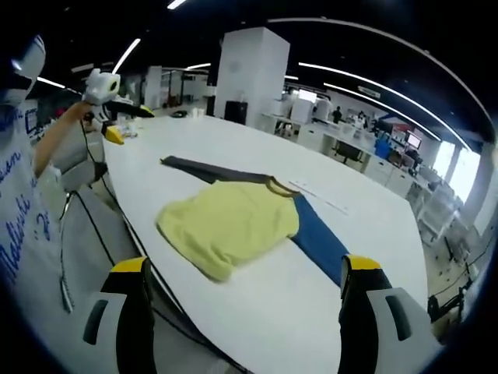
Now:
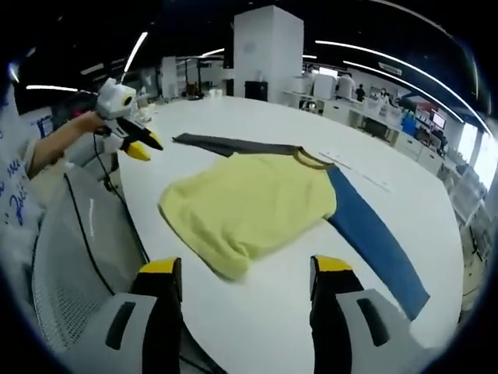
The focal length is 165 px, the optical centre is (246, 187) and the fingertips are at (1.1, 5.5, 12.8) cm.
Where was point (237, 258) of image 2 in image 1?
[224, 265]
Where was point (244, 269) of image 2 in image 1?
[229, 274]
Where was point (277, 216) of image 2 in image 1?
[252, 235]
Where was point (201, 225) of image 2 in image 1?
[193, 240]
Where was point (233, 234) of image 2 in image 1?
[219, 247]
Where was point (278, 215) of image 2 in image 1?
[252, 235]
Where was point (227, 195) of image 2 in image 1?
[212, 218]
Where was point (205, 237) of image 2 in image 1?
[197, 249]
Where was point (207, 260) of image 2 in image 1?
[199, 266]
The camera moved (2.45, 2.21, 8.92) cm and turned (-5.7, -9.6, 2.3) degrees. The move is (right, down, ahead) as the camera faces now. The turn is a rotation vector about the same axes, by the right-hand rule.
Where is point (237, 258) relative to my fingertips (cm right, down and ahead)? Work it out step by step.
Same point in image 1: (224, 265)
Lens distortion: too large to triangulate
Depth: about 20.9 cm
Right of the camera: about -1.2 cm
Down from the camera: about 9.5 cm
Offset = (right, down, depth) - fingertips = (-1.2, 9.5, 20.9) - (1.1, 5.5, 12.8) = (-2.3, 4.0, 8.1) cm
Between the fingers? no
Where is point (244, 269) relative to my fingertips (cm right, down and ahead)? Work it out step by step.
Same point in image 1: (229, 274)
Lens distortion: too large to triangulate
Depth: about 20.5 cm
Right of the camera: about -0.2 cm
Down from the camera: about 11.2 cm
Offset = (right, down, depth) - fingertips = (-0.2, 11.2, 20.5) - (1.1, 5.5, 12.8) = (-1.3, 5.7, 7.7) cm
Between the fingers? no
